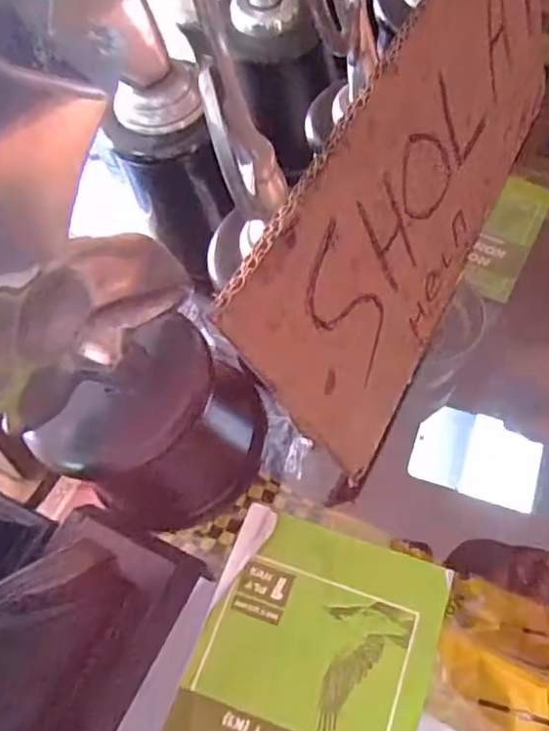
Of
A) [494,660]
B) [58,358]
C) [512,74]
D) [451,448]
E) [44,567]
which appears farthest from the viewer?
[451,448]

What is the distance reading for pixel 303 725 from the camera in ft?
0.899

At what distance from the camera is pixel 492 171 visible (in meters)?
0.330

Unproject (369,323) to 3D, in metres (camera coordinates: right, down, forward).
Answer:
(0.046, -0.021, 0.257)

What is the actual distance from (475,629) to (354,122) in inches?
13.57

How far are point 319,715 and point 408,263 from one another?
204mm

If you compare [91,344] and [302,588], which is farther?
[302,588]

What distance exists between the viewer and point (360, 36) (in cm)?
24.6

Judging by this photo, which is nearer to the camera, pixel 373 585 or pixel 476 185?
pixel 373 585

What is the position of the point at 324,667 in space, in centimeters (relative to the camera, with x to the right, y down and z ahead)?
(2.9, 13.2, 28.0)

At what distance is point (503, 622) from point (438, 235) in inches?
11.01

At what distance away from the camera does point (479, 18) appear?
0.263 meters

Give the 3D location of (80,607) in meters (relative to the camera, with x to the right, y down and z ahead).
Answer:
(-0.073, 0.096, 0.278)

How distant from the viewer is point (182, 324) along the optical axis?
26.7 centimetres

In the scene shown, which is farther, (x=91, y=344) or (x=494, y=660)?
(x=494, y=660)

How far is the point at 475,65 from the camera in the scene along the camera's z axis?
275 millimetres

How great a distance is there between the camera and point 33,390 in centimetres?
23.0

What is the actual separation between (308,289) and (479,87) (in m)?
0.169

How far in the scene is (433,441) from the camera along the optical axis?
0.515 metres

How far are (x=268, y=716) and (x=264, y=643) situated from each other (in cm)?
2.8

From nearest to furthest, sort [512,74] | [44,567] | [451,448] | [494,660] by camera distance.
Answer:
1. [44,567]
2. [512,74]
3. [494,660]
4. [451,448]

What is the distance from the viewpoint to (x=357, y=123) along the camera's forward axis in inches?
8.10

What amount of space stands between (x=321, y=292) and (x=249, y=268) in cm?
4.3
